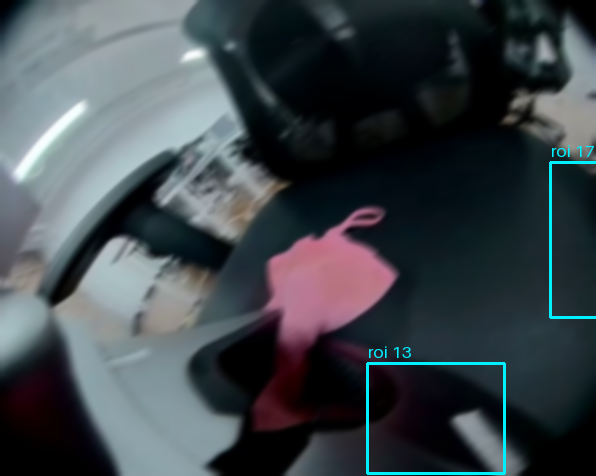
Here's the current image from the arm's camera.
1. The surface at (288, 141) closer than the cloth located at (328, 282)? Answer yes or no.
no
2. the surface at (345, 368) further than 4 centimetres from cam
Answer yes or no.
yes
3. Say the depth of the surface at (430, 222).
approximately 10.1 centimetres
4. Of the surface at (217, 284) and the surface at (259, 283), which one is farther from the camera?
the surface at (217, 284)
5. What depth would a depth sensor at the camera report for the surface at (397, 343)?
approximately 6.8 centimetres
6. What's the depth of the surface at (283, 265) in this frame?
approximately 12.7 centimetres
